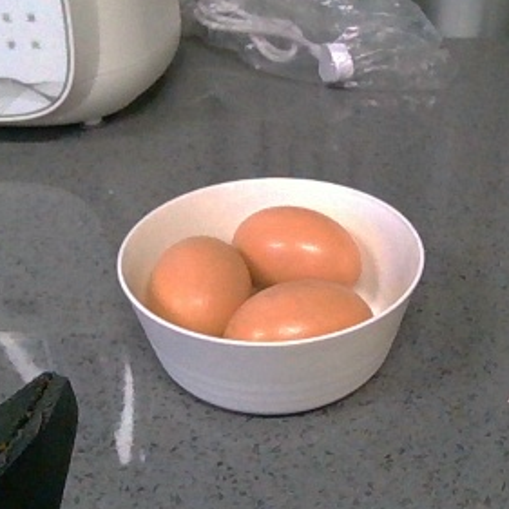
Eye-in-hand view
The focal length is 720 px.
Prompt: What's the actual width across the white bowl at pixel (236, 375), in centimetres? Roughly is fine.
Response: About 11 centimetres.

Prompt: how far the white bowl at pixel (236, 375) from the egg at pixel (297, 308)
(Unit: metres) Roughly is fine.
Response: About 0.03 metres.

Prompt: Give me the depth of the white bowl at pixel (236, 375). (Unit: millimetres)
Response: About 242 millimetres.

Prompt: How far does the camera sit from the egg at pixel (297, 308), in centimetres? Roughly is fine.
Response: About 25 centimetres.

